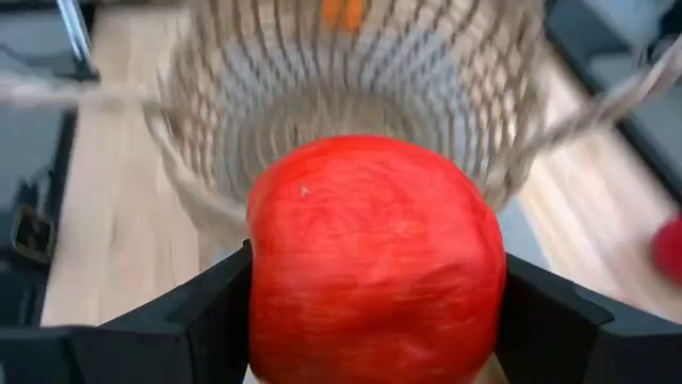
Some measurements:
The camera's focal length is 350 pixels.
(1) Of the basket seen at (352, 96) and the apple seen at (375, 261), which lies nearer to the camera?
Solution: Looks like the apple.
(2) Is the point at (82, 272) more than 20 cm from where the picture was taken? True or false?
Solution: true
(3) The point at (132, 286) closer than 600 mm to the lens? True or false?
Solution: true
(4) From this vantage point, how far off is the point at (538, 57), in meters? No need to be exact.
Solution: Its depth is about 0.26 m.
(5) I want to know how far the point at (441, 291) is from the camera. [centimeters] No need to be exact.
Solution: Depth: 7 cm.
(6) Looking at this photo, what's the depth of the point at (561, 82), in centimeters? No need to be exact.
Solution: About 53 cm from the camera.
